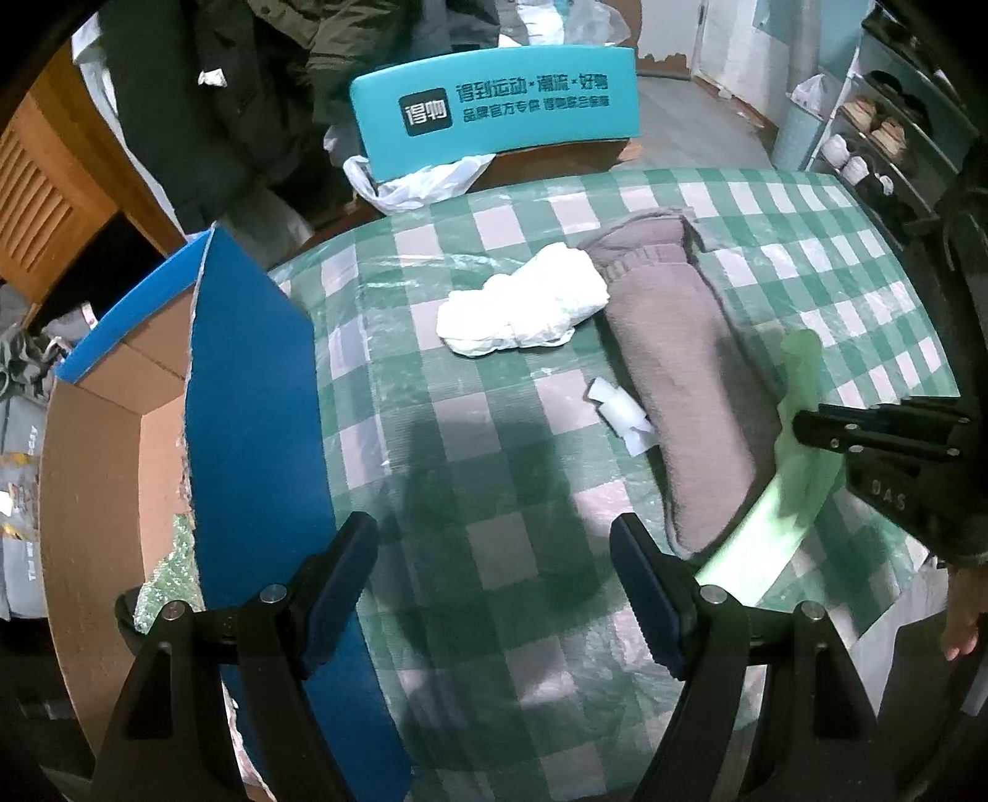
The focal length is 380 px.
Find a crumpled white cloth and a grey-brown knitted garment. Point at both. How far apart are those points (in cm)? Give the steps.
Crumpled white cloth: pixel (525, 303), depth ≈ 18.7 cm
Grey-brown knitted garment: pixel (674, 383), depth ≈ 17.3 cm
Offset across the image ≈ 8.4 cm
Depth offset = 18.7 - 17.3 = 1.4 cm
Distance = sqrt(offset across the image^2 + depth offset^2) = sqrt(8.4^2 + 1.4^2) = 8.5 cm
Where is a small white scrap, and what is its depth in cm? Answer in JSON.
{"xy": [621, 417], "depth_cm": 19.9}
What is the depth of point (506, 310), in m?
0.191
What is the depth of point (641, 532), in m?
0.096
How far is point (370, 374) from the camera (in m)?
0.211
